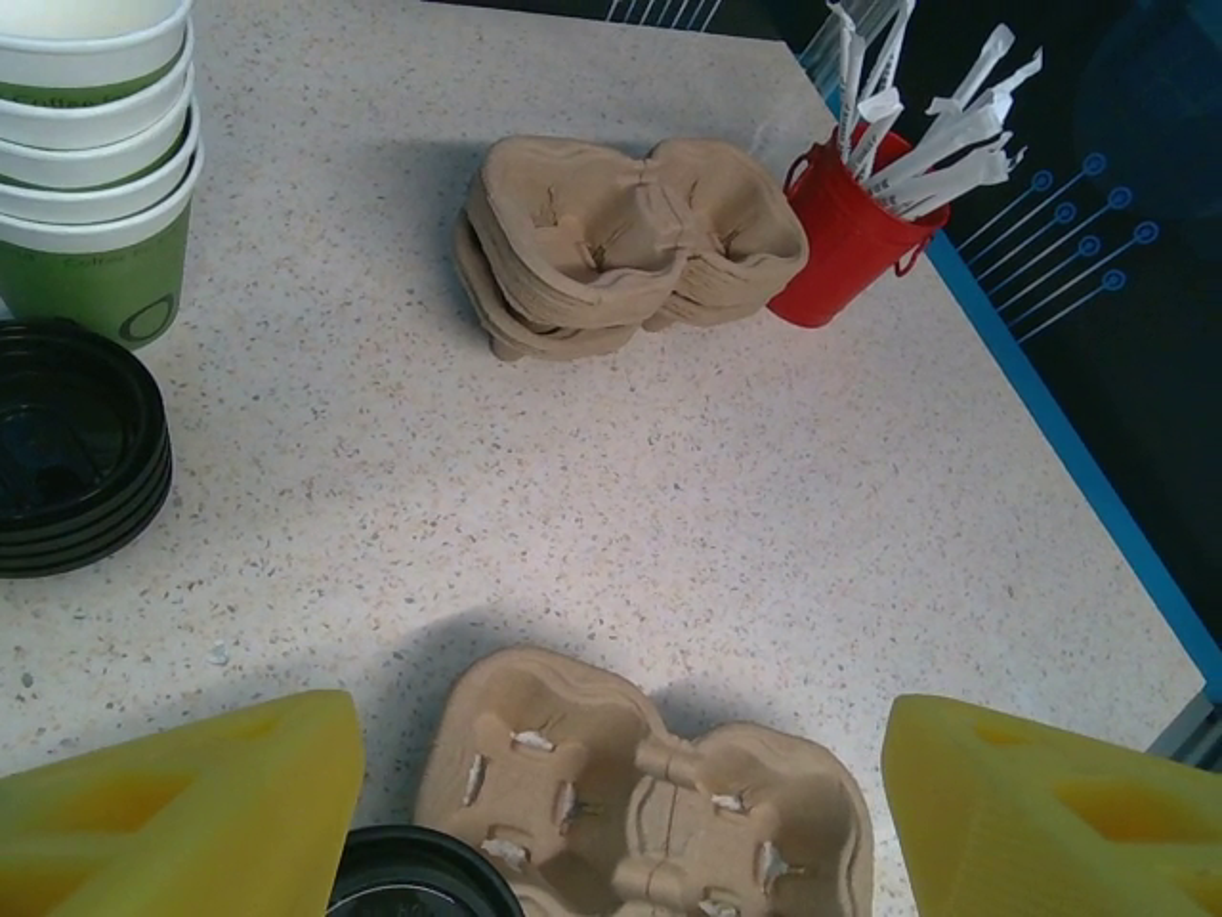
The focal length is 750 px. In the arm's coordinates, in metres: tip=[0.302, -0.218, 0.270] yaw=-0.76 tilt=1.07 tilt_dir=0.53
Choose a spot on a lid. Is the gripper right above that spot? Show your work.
Lid: at (396, 868)
Going straight down, the gripper lands at: (389, 819)
Offset right in the image ≈ 0.002 m
Offset up in the image ≈ -0.012 m
Image right, in the arm's axes = (cos(yaw), sin(yaw)) = (cos(-0.76), sin(-0.76)) = (0.725, -0.689)
Image up, in the arm's axes = (-sin(yaw), cos(yaw)) = (0.689, 0.725)
Move = offset right × image right + offset up × image up = 0.002 × (0.725, -0.689) + (-0.012) × (0.689, 0.725) = (-0.007, -0.010) m
Goal = tip + move = (0.302, -0.218) + (-0.007, -0.010) = (0.295, -0.228) m
Distance to move = √((-0.007)² + (-0.010)²) = 0.012 m
Lined up (within 0.02 m)? 0.012 < 0.02, so yes
